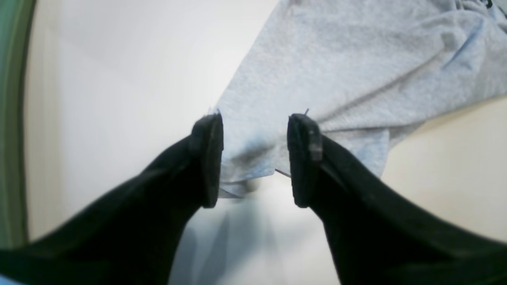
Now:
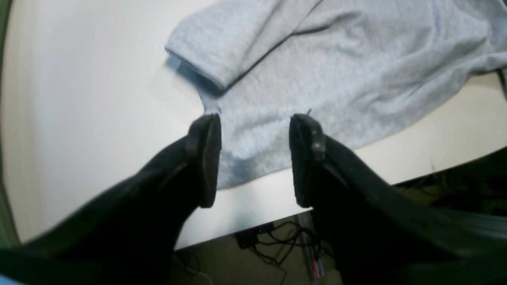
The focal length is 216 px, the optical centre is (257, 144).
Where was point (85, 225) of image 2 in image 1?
on the gripper
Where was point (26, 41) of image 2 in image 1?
[42, 167]
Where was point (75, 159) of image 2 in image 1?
out of view
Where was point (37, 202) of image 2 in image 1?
out of view
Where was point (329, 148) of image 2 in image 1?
on the gripper
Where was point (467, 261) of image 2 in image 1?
on the gripper
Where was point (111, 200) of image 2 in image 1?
on the gripper
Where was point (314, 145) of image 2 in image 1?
on the gripper
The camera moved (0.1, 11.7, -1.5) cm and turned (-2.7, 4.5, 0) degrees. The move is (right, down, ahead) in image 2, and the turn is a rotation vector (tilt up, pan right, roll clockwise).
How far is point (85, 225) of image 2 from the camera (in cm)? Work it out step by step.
In image 1: it moves with the camera, so can't triangulate
Estimated depth ≈ 5.1 cm
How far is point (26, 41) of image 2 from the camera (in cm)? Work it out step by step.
In image 1: (42, 167)
Lens distortion: too large to triangulate
Estimated depth ≈ 20.8 cm
